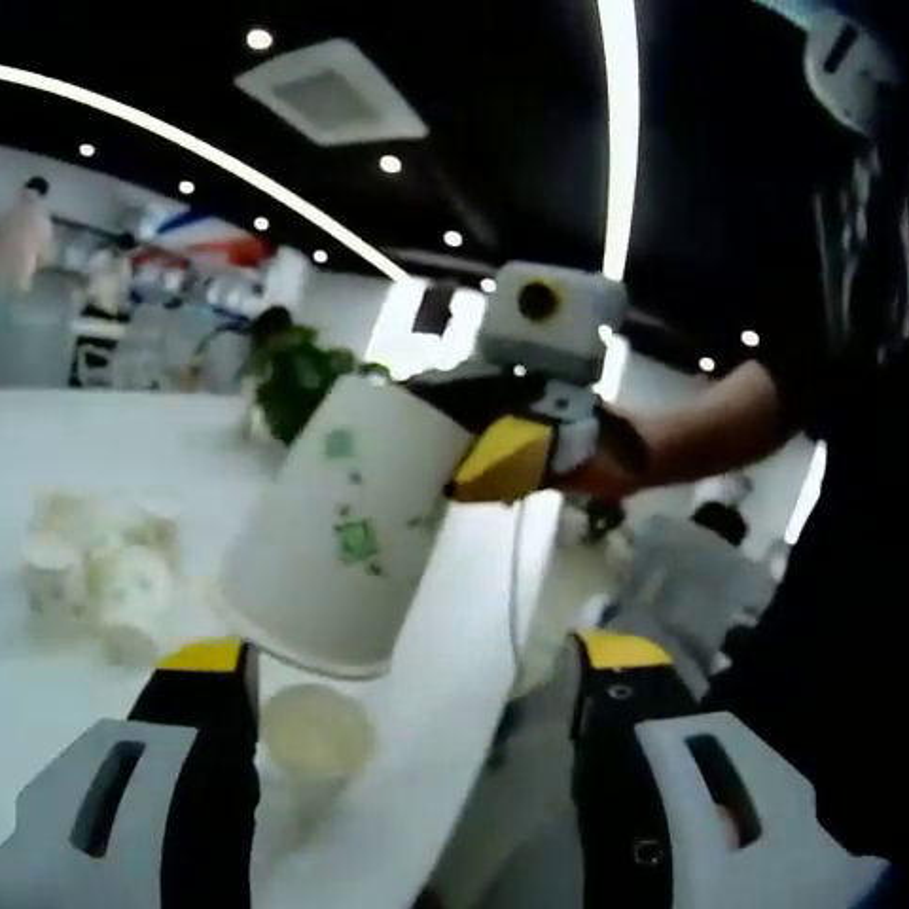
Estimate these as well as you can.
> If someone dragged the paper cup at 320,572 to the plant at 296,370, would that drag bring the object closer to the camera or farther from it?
farther
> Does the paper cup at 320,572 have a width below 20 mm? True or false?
False
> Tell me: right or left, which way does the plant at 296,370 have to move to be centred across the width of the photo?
right
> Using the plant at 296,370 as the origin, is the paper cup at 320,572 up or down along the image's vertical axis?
down
